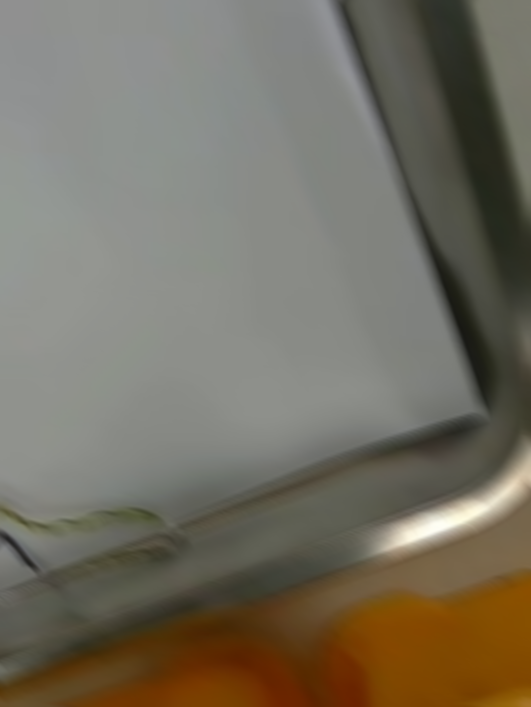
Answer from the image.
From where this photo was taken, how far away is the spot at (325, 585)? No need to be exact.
About 249 mm
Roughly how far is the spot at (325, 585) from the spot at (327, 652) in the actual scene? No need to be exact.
About 24 mm
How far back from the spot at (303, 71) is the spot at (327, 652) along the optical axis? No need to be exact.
About 49 mm
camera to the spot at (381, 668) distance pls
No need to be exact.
About 221 mm
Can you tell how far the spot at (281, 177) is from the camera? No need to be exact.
About 208 mm
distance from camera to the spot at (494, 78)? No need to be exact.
About 208 mm
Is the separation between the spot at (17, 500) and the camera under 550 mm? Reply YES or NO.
YES
